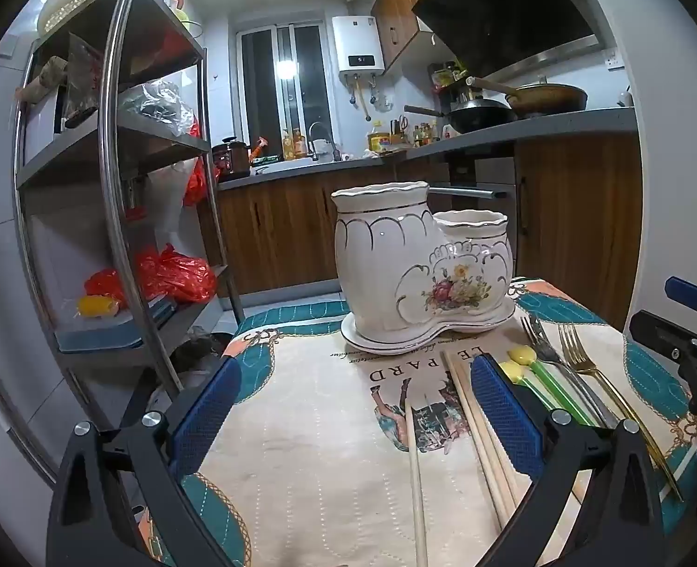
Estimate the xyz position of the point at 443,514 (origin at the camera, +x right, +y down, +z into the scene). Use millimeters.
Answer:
(50, 124, 110)

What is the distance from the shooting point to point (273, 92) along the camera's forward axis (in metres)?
1.926

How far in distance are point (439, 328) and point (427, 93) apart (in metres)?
2.125

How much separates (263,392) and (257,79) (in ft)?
8.275

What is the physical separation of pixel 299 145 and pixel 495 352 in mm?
2179

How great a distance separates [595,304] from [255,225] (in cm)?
162.6

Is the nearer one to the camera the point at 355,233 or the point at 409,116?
the point at 355,233

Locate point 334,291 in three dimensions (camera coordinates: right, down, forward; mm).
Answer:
(-88, 51, 1806)

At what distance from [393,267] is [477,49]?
5.057 feet

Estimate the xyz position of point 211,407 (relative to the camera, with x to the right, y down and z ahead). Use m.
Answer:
(-0.047, 0.042, 0.083)

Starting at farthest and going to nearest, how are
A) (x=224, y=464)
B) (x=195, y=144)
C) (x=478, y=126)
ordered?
1. (x=478, y=126)
2. (x=195, y=144)
3. (x=224, y=464)

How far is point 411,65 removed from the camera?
161.0cm

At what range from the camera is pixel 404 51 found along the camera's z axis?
4.505 ft

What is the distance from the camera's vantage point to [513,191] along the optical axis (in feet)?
2.108

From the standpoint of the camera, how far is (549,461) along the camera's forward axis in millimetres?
47

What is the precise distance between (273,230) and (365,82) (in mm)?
1404

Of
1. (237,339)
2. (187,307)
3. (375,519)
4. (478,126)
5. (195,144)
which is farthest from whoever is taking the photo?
(478,126)

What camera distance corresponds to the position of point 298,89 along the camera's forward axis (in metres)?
1.950

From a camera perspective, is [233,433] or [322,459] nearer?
[322,459]

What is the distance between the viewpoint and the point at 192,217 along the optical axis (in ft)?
4.759

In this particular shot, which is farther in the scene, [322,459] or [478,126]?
[478,126]

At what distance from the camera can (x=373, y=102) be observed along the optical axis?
1.919 meters

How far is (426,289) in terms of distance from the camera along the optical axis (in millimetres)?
231
